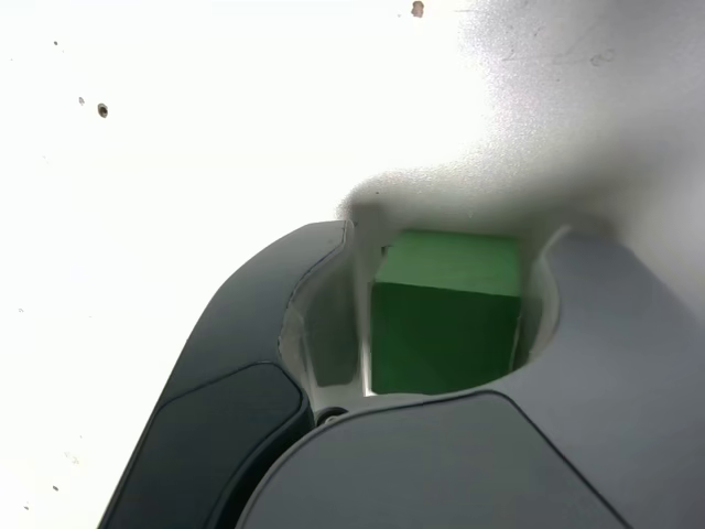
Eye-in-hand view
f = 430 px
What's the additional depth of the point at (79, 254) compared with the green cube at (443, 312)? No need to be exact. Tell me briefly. Something like 9 centimeters.
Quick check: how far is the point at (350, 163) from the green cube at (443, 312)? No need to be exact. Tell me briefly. Around 6 centimeters, point to point.
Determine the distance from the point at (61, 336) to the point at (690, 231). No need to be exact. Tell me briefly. roughly 28 centimeters
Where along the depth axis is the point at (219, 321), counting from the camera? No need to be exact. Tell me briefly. Looks like 9 centimeters.
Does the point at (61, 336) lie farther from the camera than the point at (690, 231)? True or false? True
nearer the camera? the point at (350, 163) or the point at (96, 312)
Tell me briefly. The point at (350, 163), it seems.
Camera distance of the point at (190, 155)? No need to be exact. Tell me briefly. 16 centimeters, roughly.
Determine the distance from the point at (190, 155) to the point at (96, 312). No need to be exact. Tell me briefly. Roughly 11 centimeters.
